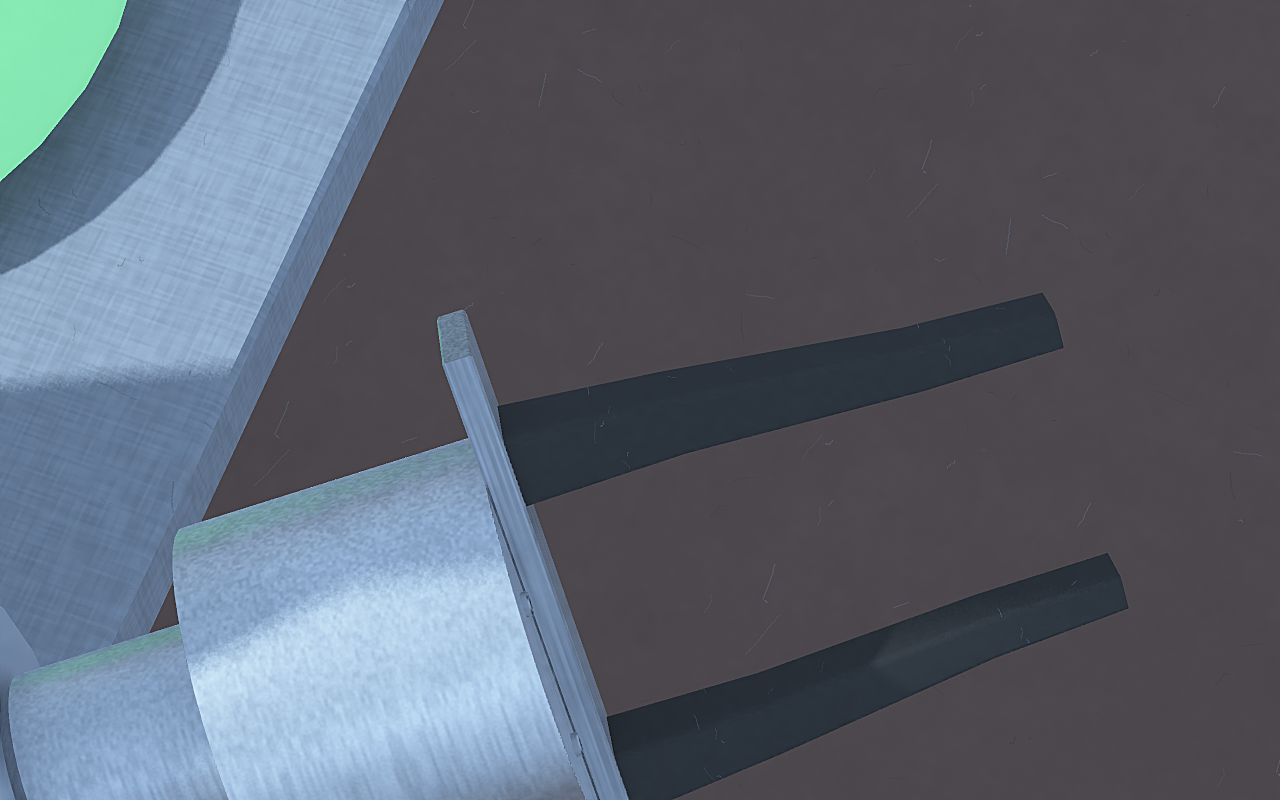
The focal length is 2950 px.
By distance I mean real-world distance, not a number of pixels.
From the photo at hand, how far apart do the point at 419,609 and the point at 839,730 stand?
1174mm

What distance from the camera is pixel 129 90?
2.686ft

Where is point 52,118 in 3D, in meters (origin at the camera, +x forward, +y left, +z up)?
(0.788, 0.157, 0.075)

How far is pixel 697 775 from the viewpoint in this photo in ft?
2.00

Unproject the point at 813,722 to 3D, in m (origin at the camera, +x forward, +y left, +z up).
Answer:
(0.608, -0.036, -0.066)

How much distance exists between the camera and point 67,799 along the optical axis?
1.903ft

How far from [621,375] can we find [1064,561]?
292 mm

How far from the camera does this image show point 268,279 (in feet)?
2.60

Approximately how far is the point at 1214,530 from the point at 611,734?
3.977 ft

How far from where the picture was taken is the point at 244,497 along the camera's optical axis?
5.822 ft

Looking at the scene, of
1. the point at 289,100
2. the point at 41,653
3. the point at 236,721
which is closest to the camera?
the point at 236,721

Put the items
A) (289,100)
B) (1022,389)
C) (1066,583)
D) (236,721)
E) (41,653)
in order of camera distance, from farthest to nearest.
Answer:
1. (1022,389)
2. (289,100)
3. (41,653)
4. (1066,583)
5. (236,721)

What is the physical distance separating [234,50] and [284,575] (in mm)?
291

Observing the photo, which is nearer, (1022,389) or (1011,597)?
(1011,597)

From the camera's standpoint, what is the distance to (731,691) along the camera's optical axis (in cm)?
61.4

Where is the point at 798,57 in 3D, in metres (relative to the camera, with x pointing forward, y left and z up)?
(1.916, -0.103, 0.222)

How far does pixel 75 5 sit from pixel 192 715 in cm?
29.4

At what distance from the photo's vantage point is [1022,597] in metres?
0.61

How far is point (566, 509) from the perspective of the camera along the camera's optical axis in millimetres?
1774

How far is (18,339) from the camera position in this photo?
0.78 meters

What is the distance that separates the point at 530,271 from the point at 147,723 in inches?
50.12

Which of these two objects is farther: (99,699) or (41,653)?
(41,653)

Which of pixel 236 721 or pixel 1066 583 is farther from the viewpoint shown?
pixel 1066 583
